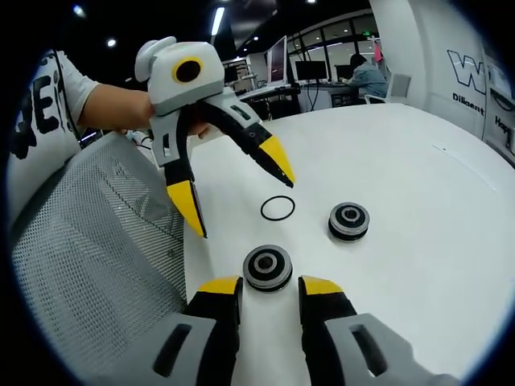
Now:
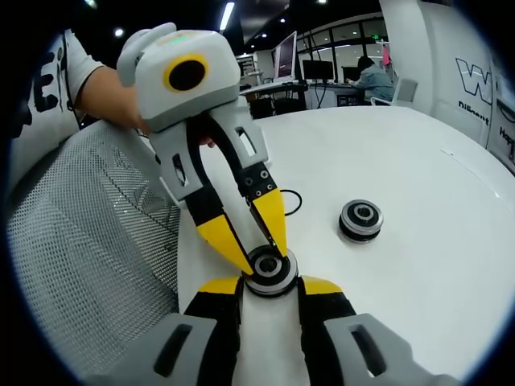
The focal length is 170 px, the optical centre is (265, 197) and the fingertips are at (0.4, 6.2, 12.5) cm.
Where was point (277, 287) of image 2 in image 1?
[273, 281]
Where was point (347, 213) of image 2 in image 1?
[335, 216]
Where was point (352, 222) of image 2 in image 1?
[339, 224]
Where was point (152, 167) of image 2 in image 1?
[152, 177]
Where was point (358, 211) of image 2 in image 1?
[345, 214]
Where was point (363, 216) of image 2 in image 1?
[350, 218]
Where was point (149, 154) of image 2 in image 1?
[148, 165]
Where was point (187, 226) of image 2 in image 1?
[187, 229]
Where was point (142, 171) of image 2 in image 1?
[143, 180]
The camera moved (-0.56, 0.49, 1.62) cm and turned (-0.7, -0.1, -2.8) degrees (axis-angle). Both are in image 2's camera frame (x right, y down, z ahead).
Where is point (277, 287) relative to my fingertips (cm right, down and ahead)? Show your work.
In image 1: (273, 281)
Lens distortion: small
Corrected for the turn = (273, 281) rotated by (0.7, 0.1, 2.8) degrees = (269, 279)
Shift in x = 269 - 277 = -8 px, too small to triangulate
Depth by eye ≈ 10.4 cm
Right of the camera ≈ 0.8 cm
Down from the camera ≈ 6.1 cm
Offset = (right, down, depth) - fingertips = (0.8, 6.1, 10.4) - (0.4, 6.2, 12.5) = (0.4, -0.1, -2.1) cm
If I closed now, would that point be between the fingertips? yes
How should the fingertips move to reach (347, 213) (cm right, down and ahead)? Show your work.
In image 1: (335, 216)
Lens distortion: too large to triangulate
Depth by eye ≈ 14.0 cm
Right of the camera ≈ 7.3 cm
Down from the camera ≈ 1.4 cm
Offset = (right, down, depth) - fingertips = (7.3, 1.4, 14.0) - (0.4, 6.2, 12.5) = (6.9, -4.8, 1.5) cm
If I closed now, would that point be between the fingertips? no
